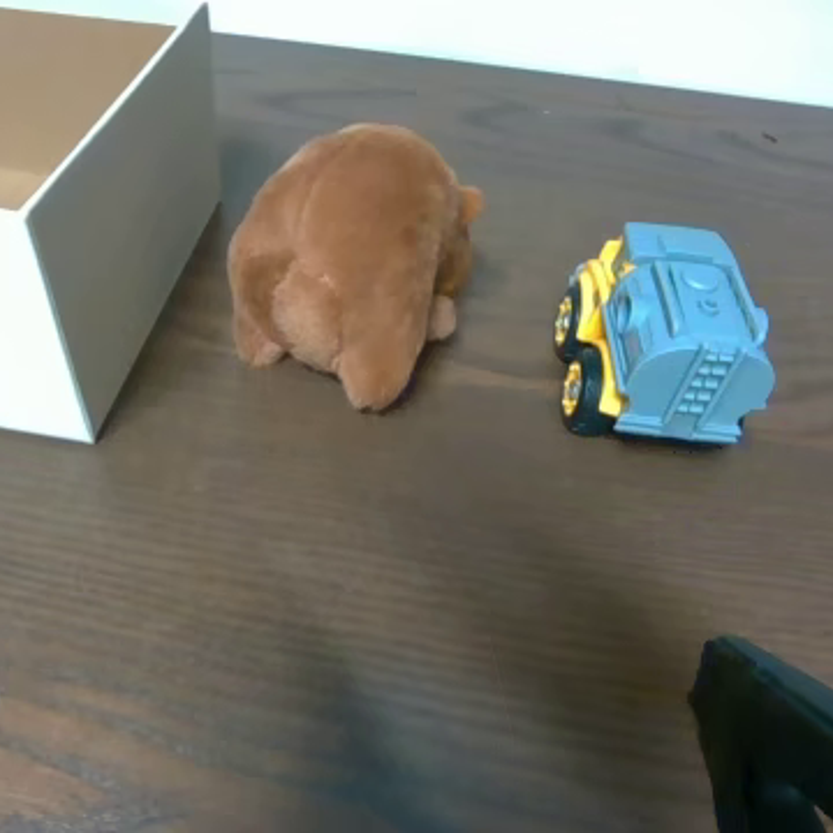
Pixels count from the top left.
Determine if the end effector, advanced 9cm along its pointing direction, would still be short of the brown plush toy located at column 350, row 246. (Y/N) Y
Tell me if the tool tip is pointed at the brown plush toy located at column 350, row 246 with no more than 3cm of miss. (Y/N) Y
